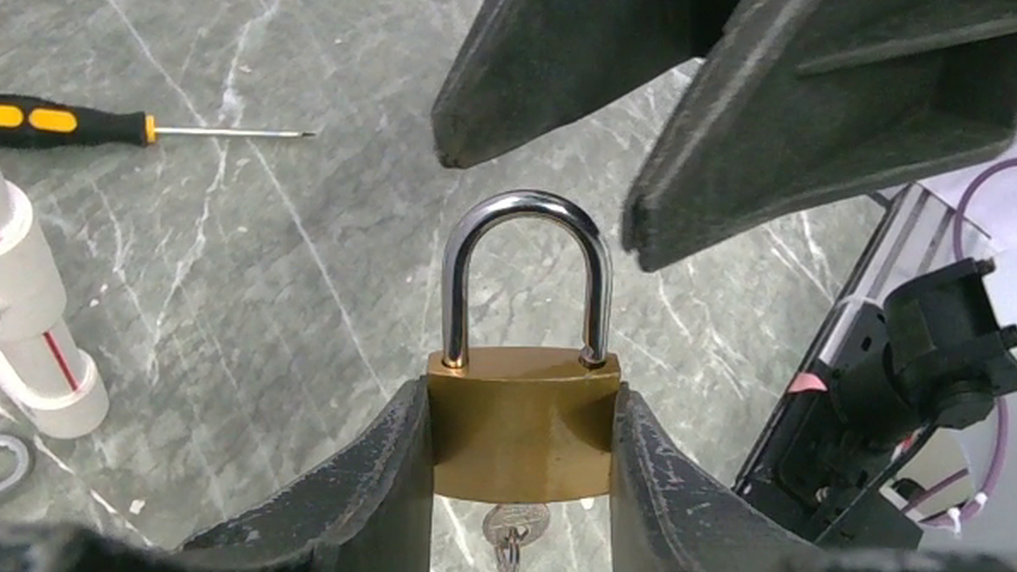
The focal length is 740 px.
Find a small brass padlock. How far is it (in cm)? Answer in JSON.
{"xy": [524, 439], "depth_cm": 13.9}
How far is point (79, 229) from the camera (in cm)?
43.0
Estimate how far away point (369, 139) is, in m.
0.533
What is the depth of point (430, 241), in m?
0.506
